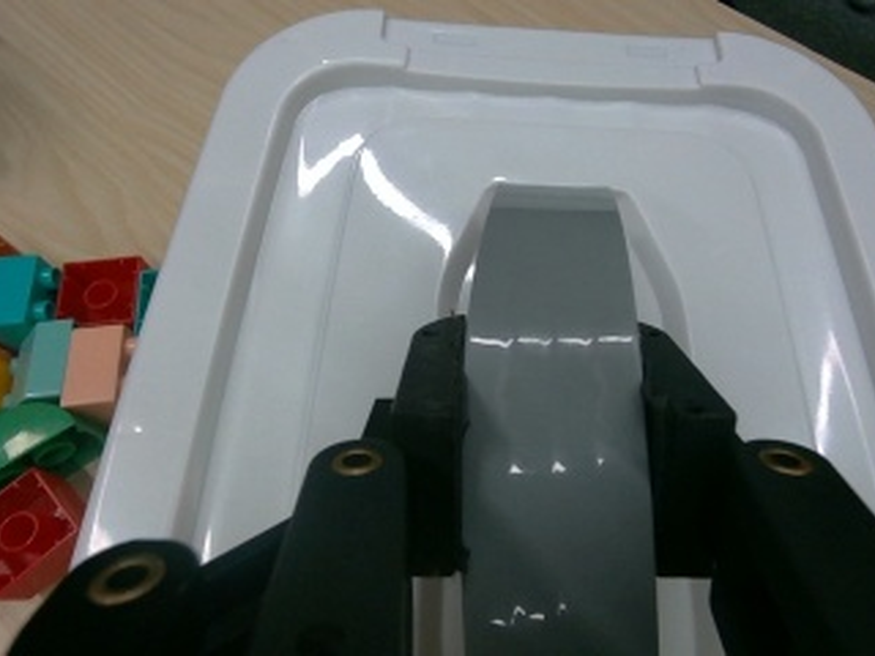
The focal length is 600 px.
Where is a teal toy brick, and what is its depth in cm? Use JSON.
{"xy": [17, 285], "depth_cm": 23.3}
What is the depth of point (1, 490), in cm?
20.7
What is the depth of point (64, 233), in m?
0.281
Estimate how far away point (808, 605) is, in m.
0.052
